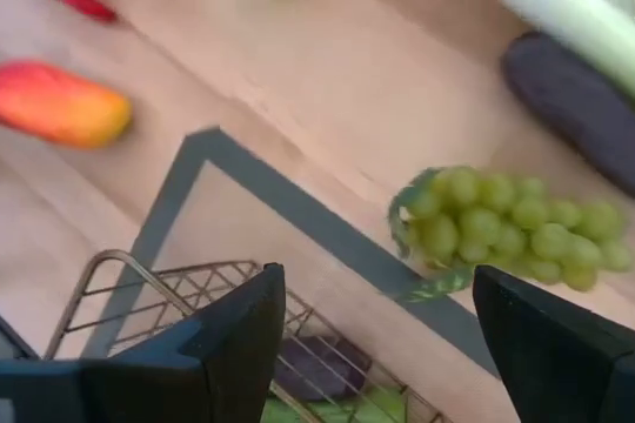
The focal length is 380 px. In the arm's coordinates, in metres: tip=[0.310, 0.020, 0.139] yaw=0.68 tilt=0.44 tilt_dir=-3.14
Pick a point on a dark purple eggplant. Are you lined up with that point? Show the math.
Dark purple eggplant: pixel (605, 131)
Going straight down, the gripper lands at: (432, 236)
Error right in the picture: about 0.082 m
Error up in the picture: about 0.055 m
Picture right, in the arm's axes = (cos(yaw), sin(yaw)) = (cos(0.68), sin(0.68)) = (0.778, 0.629)
Picture up, in the arm's axes = (-sin(yaw), cos(yaw)) = (-0.629, 0.778)
Move = error right * picture right + error up * picture up = 0.082 * (0.778, 0.629) + 0.055 * (-0.629, 0.778) = (0.029, 0.094) m
Target = tip + move = (0.310, 0.020) + (0.029, 0.094) = (0.339, 0.114) m
Distance to move = sqrt(0.029^2 + 0.094^2) = 0.098 m
Lined up (within 0.02 m)? 0.098 >= 0.02, so no
